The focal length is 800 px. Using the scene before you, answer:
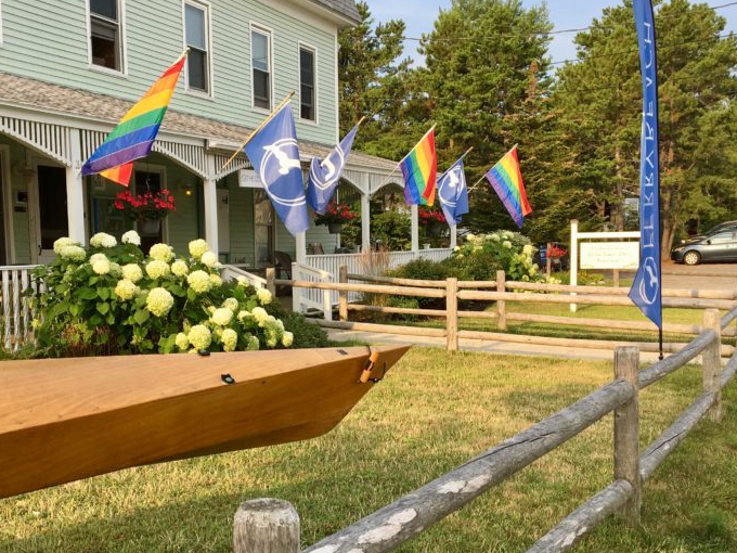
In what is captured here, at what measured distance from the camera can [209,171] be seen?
42.8 ft

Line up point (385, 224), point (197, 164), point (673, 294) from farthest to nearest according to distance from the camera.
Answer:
point (385, 224) → point (197, 164) → point (673, 294)

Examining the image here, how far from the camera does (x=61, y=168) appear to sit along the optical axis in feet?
42.6

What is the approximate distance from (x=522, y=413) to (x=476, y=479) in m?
4.69

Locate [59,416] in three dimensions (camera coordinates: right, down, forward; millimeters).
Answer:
(-830, 376, 2069)

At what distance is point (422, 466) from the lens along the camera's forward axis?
551 cm

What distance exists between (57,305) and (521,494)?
498 cm

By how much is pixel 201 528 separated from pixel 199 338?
10.8ft

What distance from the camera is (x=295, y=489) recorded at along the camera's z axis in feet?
16.3

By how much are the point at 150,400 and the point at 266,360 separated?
52 centimetres

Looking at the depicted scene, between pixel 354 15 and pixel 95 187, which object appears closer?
pixel 95 187

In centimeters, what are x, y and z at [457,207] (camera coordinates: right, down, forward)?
(170, -131, 1567)

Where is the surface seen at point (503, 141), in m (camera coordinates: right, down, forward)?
(5.39, -5.42, 33.24)

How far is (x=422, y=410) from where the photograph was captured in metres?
7.38

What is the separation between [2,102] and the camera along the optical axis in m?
9.23

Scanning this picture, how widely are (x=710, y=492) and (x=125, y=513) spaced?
3.60 metres

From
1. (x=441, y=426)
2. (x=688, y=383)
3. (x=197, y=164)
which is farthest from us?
(x=197, y=164)

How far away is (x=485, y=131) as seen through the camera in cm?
3306

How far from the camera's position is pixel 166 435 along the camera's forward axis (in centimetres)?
239

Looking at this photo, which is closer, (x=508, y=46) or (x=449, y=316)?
(x=449, y=316)

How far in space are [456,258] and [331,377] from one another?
627 inches

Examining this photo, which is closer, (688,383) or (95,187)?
(688,383)

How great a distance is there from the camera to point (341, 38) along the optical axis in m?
41.6
